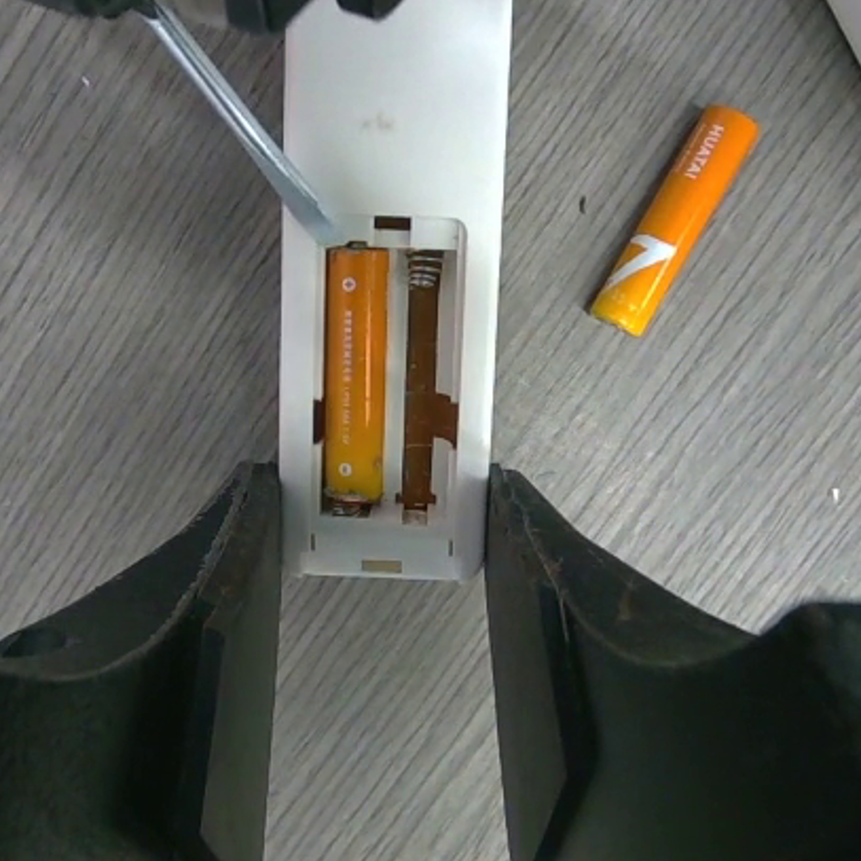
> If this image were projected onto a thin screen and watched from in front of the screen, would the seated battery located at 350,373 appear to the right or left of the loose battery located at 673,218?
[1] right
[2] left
[2]
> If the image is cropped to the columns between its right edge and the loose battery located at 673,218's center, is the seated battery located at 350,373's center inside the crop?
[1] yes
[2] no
[2]
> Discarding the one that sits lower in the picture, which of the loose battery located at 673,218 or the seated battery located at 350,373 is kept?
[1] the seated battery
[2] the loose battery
[2]
